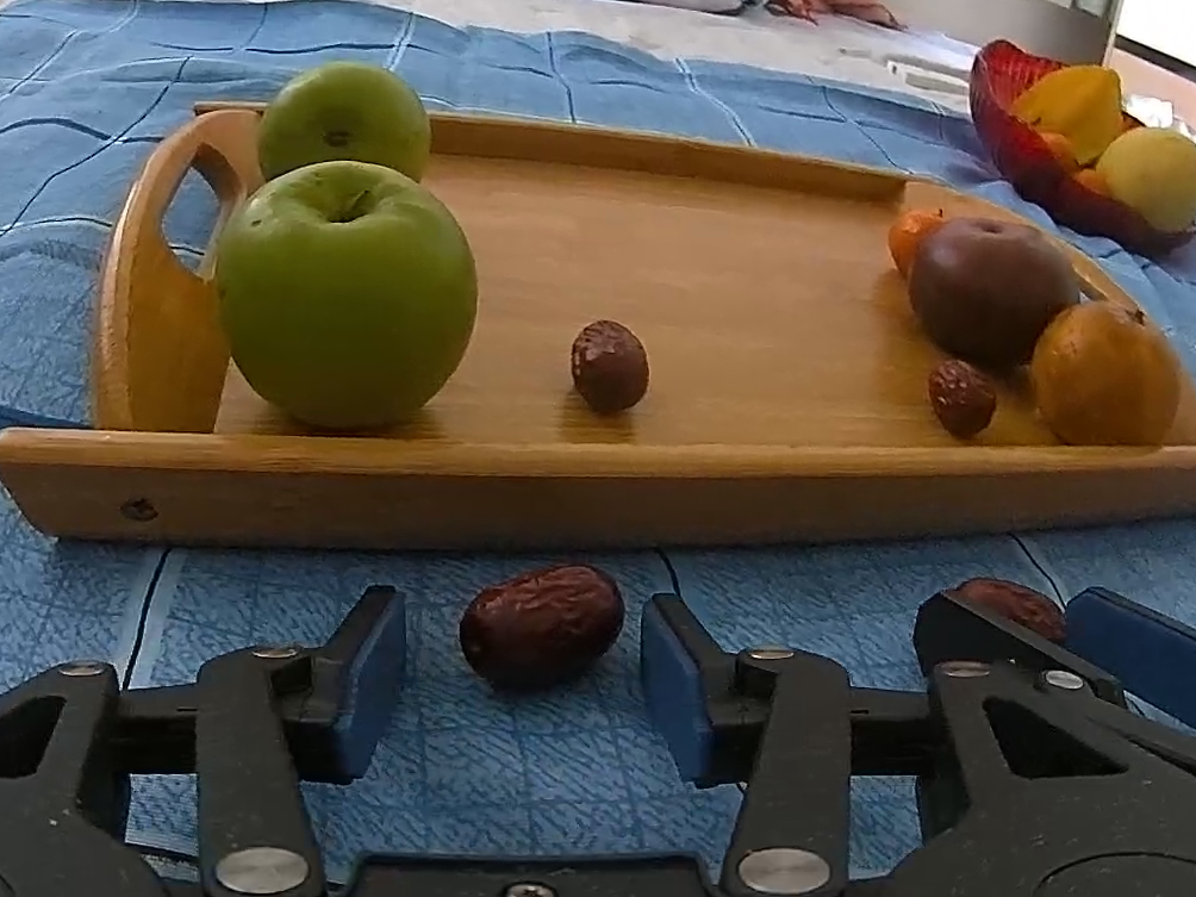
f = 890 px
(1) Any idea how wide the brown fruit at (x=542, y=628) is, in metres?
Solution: 0.021 m
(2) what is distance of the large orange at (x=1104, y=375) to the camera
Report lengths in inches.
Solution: 9.0 in
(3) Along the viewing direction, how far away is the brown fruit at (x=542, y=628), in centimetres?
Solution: 14.9 cm
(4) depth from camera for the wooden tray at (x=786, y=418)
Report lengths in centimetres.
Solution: 24.3 cm
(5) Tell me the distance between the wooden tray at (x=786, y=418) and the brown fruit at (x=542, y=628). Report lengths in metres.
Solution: 0.122 m
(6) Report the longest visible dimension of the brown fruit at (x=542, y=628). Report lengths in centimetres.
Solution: 2.9 cm
